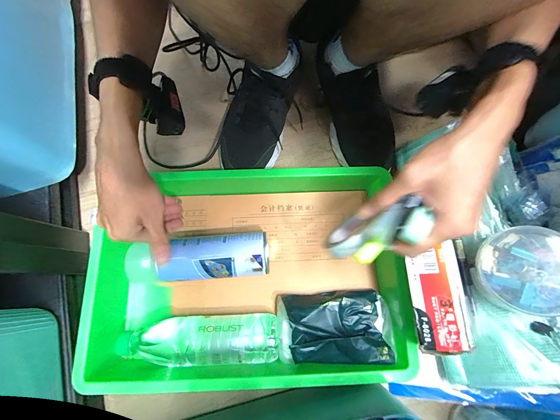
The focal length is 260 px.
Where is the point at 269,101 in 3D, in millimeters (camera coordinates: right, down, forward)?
(-17, -172, 412)

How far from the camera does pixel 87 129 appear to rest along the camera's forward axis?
48.7 cm

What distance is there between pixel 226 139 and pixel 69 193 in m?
0.281

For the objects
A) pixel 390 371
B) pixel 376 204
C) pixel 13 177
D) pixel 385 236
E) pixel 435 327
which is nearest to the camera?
pixel 385 236

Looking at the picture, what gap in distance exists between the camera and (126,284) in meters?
0.405

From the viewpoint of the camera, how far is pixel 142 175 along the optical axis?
0.868 feet

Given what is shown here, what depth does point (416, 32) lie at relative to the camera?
0.244 m

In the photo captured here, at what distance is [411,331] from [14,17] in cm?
67.6

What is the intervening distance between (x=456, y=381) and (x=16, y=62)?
2.349 ft

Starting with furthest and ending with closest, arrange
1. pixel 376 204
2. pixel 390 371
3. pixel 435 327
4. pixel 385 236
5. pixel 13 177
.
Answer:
pixel 13 177 > pixel 390 371 > pixel 435 327 > pixel 376 204 > pixel 385 236

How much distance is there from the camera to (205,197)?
0.438m

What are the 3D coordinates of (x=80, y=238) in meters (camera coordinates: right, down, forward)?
(-0.328, 0.046, 0.424)

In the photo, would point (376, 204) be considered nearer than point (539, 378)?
Yes

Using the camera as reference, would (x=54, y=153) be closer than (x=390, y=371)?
No

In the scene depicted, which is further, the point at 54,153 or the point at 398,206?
the point at 54,153

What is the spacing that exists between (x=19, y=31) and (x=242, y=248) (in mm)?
430

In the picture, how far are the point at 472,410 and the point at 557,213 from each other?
275 millimetres

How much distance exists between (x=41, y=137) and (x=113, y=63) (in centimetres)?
22.2

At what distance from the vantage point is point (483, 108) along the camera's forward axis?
8.20 inches

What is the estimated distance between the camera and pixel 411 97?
539mm

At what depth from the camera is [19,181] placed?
36.5 cm

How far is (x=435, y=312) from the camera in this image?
0.963 ft

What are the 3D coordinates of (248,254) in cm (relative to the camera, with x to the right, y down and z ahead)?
(-4.4, 6.2, 35.7)
